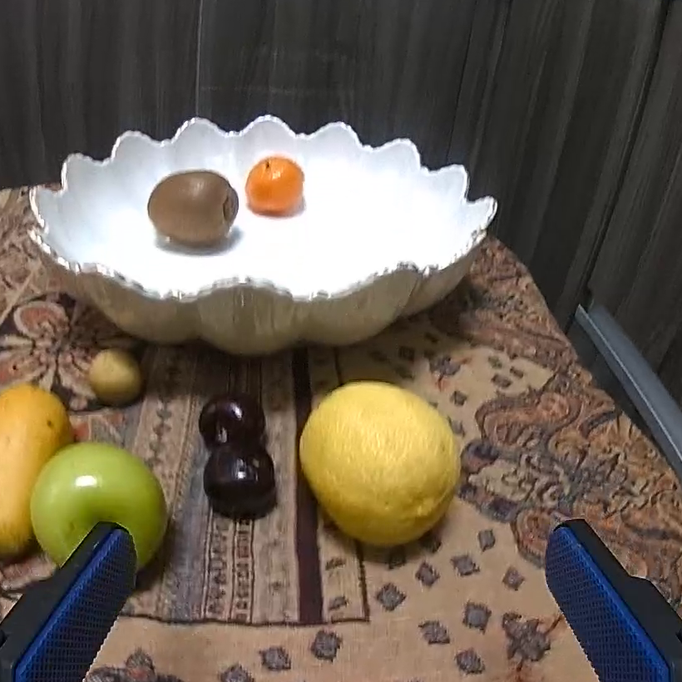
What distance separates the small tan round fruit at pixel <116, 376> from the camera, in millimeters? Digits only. 220
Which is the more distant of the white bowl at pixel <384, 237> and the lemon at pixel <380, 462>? white bowl
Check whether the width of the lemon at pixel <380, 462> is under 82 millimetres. yes
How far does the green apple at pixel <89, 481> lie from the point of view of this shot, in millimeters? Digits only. 145
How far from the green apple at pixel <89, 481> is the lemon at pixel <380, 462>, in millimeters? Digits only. 92
